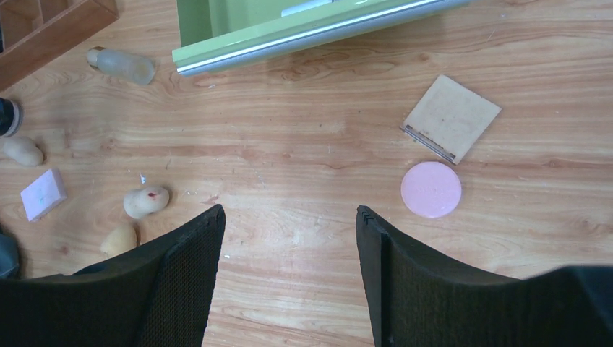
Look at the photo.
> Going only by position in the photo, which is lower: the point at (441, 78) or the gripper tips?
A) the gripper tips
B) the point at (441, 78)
A)
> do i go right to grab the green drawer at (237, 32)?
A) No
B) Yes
A)
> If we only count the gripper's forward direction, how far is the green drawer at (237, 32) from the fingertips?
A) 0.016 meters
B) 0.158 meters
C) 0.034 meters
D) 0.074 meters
B)
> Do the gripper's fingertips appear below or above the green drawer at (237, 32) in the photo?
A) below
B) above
A)
